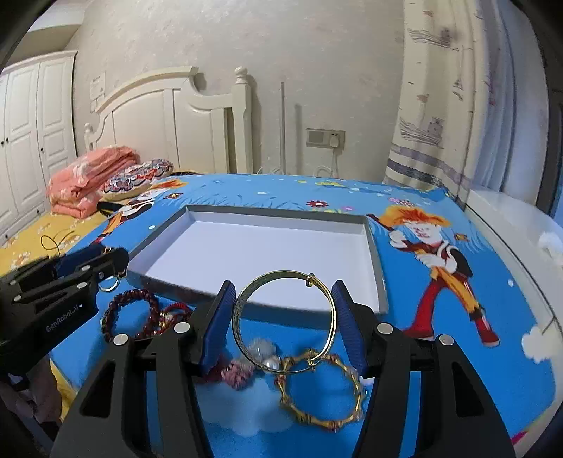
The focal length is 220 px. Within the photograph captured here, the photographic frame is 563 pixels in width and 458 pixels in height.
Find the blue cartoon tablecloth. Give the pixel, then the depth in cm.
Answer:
[457,299], 18.8 cm

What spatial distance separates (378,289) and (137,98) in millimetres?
1502

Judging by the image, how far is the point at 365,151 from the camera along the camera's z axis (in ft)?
2.939

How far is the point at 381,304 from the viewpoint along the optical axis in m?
0.169

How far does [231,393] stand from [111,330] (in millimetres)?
148

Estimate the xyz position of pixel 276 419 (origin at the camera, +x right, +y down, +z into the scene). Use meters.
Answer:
(-0.005, 0.132, 0.112)

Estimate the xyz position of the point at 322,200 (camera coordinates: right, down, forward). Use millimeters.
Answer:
(78, -64, 423)

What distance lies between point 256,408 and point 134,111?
1.528 metres

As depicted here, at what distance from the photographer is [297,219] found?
316mm

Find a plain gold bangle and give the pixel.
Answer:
(243,299)

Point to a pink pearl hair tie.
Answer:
(243, 373)

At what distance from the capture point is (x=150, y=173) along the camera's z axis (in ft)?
2.522

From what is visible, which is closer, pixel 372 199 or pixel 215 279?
pixel 215 279

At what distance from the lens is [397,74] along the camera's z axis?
667mm

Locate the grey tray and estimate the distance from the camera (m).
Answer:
(373, 254), 0.231 m

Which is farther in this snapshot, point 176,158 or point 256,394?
point 176,158

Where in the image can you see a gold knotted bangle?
(354, 381)

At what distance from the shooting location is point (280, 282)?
234 mm

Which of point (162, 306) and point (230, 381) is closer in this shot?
point (230, 381)

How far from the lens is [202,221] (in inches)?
13.73

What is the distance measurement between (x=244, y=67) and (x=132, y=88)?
781mm

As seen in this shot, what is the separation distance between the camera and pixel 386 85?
0.711 m
